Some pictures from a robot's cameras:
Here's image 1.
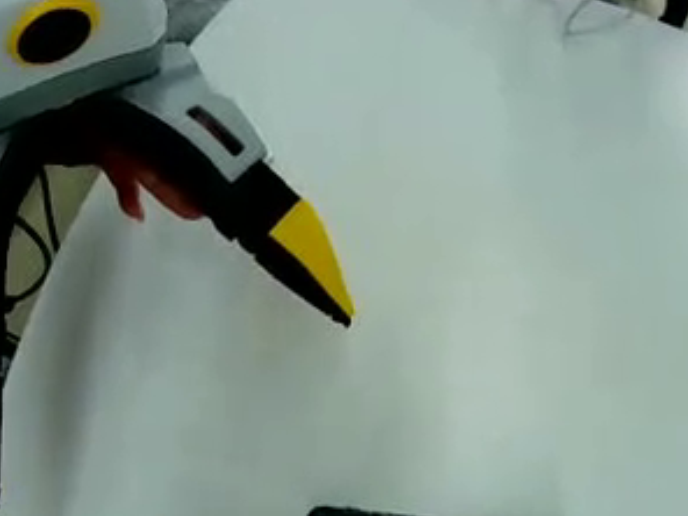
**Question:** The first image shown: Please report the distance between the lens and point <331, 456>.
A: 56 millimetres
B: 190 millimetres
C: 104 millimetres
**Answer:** B

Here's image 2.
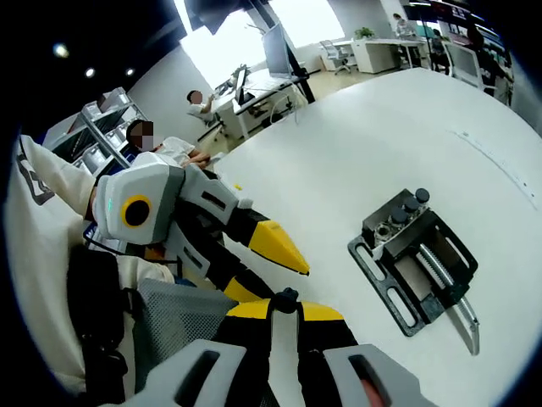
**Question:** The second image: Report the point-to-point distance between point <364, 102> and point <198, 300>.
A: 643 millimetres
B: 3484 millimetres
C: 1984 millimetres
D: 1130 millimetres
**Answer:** A

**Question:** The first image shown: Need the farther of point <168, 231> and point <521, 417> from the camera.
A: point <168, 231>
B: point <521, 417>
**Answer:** A

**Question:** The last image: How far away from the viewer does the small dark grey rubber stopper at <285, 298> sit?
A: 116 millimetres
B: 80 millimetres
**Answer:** A

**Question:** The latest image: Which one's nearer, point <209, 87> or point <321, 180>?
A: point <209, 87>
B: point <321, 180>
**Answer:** B

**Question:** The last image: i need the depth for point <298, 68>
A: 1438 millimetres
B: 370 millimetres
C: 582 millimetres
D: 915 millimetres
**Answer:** C

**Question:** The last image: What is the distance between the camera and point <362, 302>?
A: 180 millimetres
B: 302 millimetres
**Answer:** A

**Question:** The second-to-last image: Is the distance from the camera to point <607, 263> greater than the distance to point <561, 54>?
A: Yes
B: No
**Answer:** B

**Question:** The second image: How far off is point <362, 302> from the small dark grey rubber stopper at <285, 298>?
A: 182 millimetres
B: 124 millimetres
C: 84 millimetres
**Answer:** B

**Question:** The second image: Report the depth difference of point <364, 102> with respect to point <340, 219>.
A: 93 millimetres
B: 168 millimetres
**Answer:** B

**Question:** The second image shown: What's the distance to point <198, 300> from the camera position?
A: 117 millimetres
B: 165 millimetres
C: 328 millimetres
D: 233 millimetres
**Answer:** D

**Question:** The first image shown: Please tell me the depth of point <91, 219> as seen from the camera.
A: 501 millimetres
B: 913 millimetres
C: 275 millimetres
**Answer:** C

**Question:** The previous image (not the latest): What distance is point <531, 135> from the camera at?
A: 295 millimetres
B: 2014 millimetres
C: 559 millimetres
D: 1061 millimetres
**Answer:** A

